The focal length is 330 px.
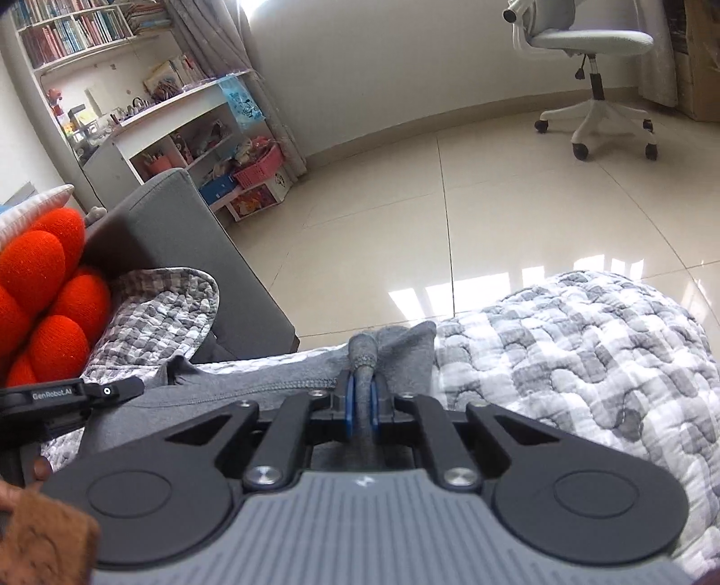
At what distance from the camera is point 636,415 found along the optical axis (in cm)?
9.8

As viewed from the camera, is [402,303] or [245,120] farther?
[245,120]

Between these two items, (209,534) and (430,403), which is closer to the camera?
(209,534)

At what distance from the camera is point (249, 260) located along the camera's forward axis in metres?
1.361

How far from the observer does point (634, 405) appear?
4.01 inches

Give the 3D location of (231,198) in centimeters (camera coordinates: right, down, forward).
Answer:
(-69.5, -53.3, 164.4)

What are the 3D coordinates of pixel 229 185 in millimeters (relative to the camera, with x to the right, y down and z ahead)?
(-699, -600, 1610)

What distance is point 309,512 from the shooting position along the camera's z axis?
1.87 inches

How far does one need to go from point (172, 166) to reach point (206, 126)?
0.358 metres

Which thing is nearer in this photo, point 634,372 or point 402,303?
point 634,372

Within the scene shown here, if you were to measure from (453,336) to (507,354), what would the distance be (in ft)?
0.128

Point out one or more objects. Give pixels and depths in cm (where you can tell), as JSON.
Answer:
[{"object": "white office chair", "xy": [590, 68], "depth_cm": 84.5}, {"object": "tiled floor", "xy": [450, 189], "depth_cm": 113.3}, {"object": "grey garment", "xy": [252, 383]}]

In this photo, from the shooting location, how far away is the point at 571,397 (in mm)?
121

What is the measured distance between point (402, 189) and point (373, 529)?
1320mm

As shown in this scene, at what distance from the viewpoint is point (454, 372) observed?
0.160 meters

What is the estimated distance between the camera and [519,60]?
126.1 cm

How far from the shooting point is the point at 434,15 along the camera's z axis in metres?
1.197

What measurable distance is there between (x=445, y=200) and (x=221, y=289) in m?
0.811
